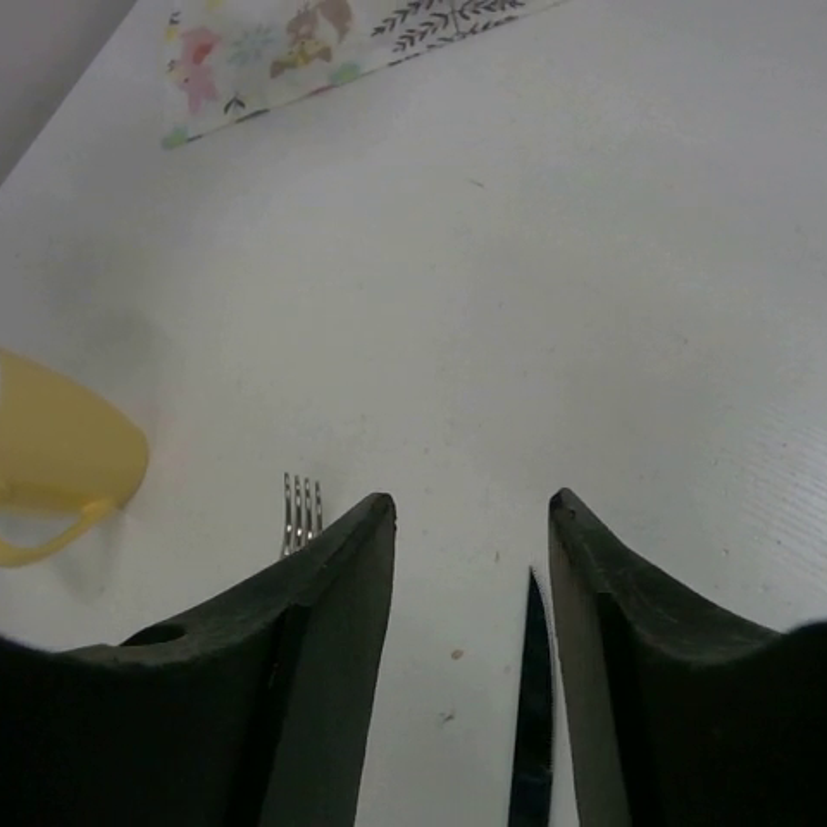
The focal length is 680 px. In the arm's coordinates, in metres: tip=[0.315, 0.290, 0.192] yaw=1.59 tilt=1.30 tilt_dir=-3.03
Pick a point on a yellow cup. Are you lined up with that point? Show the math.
Yellow cup: at (33, 443)
Going straight down, the gripper lands at: (603, 605)
Error right in the image ≈ -0.254 m
Error up in the image ≈ 0.078 m
Image right, in the arm's axes = (cos(yaw), sin(yaw)) = (cos(1.59), sin(1.59)) = (-0.019, 1.000)
Image up, in the arm's axes = (-sin(yaw), cos(yaw)) = (-1.000, -0.019)
Move = error right × image right + error up × image up = -0.254 × (-0.019, 1.000) + 0.078 × (-1.000, -0.019) = (-0.073, -0.255) m
New position = tip + move = (0.315, 0.290) + (-0.073, -0.255) = (0.242, 0.035) m
Length of the move = √((-0.073)² + (-0.255)²) = 0.265 m
Lined up (within 0.02 m)? 0.265 ≥ 0.02, so no
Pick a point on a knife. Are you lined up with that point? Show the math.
Knife: at (531, 779)
Going straight down, the gripper lands at: (603, 605)
Error right in the image ≈ -0.035 m
Error up in the image ≈ -0.067 m
Image right, in the arm's axes = (cos(yaw), sin(yaw)) = (cos(1.59), sin(1.59)) = (-0.019, 1.000)
Image up, in the arm's axes = (-sin(yaw), cos(yaw)) = (-1.000, -0.019)
Move = error right × image right + error up × image up = -0.035 × (-0.019, 1.000) + (-0.067) × (-1.000, -0.019) = (0.068, -0.034) m
New position = tip + move = (0.315, 0.290) + (0.068, -0.034) = (0.383, 0.256) m
Length of the move = √(0.068² + (-0.034)²) = 0.076 m
Lined up (within 0.02 m)? 0.076 ≥ 0.02, so no
